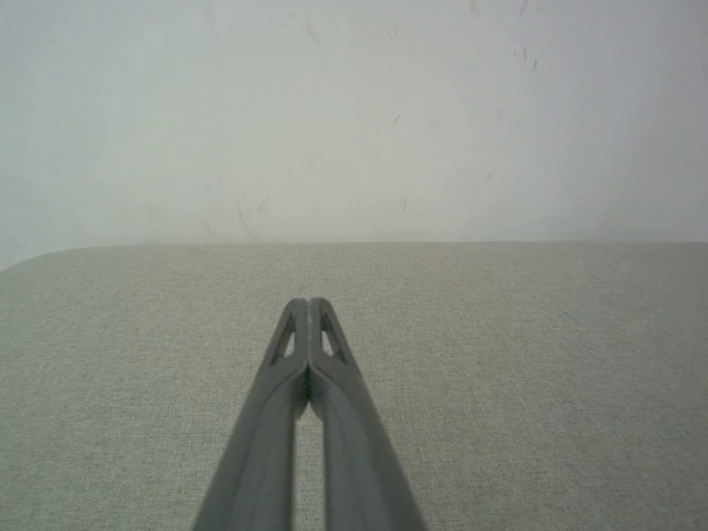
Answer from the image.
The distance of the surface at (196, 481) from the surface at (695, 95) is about 83.5 cm.
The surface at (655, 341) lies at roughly 31.9 cm from the camera.
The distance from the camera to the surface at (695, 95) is 58.7 cm.
